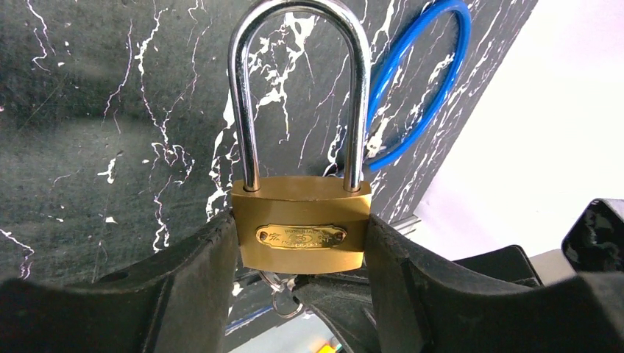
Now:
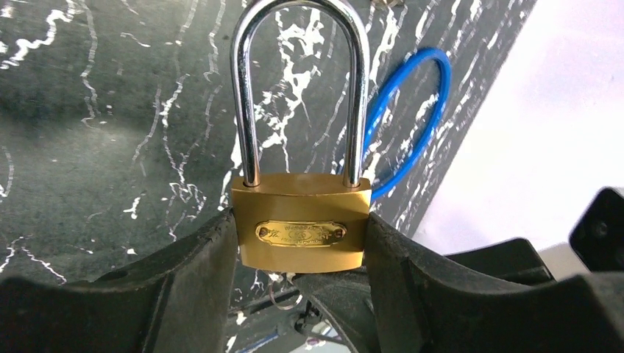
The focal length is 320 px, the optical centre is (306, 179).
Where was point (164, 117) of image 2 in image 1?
[140, 62]
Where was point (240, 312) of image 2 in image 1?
[236, 284]
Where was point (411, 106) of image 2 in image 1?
[425, 66]
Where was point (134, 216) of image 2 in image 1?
[110, 180]
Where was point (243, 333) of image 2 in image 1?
[239, 304]
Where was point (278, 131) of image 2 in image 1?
[277, 86]
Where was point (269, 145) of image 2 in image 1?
[267, 102]
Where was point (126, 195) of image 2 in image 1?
[98, 155]
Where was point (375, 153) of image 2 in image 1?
[383, 118]
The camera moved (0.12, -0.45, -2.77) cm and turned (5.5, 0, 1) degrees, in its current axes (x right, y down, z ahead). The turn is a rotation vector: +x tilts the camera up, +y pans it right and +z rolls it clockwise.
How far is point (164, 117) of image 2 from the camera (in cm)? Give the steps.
In image 1: (140, 62)
Lens distortion: small
Without the rotation = (140, 62) rotated by (-5.5, 0, -1) degrees = (143, 99)
Parallax in x = 143 − 164 = -21 px
Pixels from centre = 143 − 306 = -163 px
Depth = (focal length × move right − pixels from centre × move ahead) ÷ parallax = (320 × 0.12 − (-163) × (-2.77)) ÷ (-21) = (38.4 − 451.51) ÷ (-21) = -413.11 ÷ (-21) = 19.7 cm
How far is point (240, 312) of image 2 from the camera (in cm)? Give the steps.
In image 1: (236, 284)
Lens distortion: small
Without the rotation = (236, 284) rotated by (-5.5, 0, -1) degrees = (236, 321)
Parallax in y = 321 − 312 = 9 px, too small to triangulate
Depth ≈ 35.2 cm
